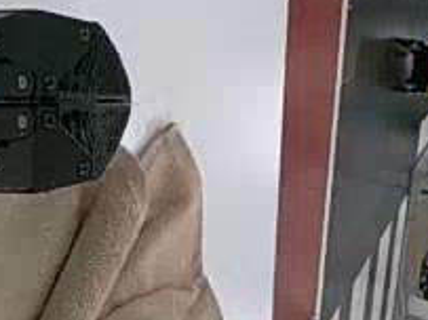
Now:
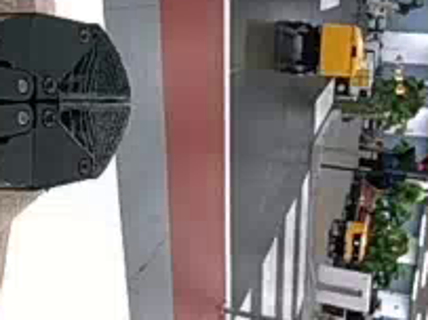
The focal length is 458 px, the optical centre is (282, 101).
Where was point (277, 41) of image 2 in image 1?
[388, 57]
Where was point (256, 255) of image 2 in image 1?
[348, 273]
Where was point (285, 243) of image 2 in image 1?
[377, 266]
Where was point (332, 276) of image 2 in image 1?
[422, 309]
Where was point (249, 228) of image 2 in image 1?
[345, 244]
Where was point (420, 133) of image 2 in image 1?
out of view
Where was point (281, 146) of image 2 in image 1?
[382, 165]
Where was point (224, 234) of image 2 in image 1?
[320, 245]
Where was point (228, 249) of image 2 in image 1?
[323, 261]
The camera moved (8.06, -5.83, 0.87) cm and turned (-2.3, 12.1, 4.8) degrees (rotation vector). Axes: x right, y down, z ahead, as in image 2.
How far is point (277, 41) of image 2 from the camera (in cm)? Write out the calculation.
Match in image 1: (388, 57)
Lens distortion: small
Corrected for the turn = (388, 57) rotated by (2.3, -12.1, -4.8) degrees = (285, 35)
Parallax in x = 285 - 277 = 8 px, too small to triangulate
Estimated depth: about 439.7 cm
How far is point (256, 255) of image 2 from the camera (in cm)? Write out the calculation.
Match in image 1: (348, 273)
Lens distortion: small
Corrected for the turn = (348, 273) rotated by (2.3, -12.1, -4.8) degrees = (264, 249)
Parallax in x = 264 - 256 = 8 px, too small to triangulate
Estimated depth: about 430.6 cm
